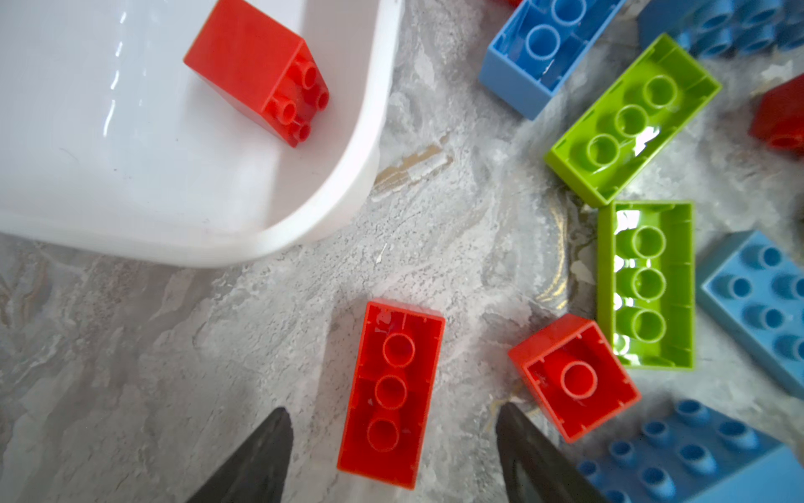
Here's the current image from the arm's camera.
With y pointing up, when moving the mouse from the square red brick @ (248,57) to the oblong red studded brick @ (392,392), is the vertical offset negative or positive?
=> negative
Say the square red brick @ (248,57) is blown rightward. Does it drift toward the middle or the edge of the image?
=> the middle
Someone faces the lens and wants the oblong red studded brick @ (392,392). Starting from the square red brick @ (248,57), which way should they reach, their right or left?
=> left
Turn the image a quarter turn counterclockwise. Which of the oblong red studded brick @ (392,392) or the square red brick @ (248,57) would then be further right?
=> the oblong red studded brick
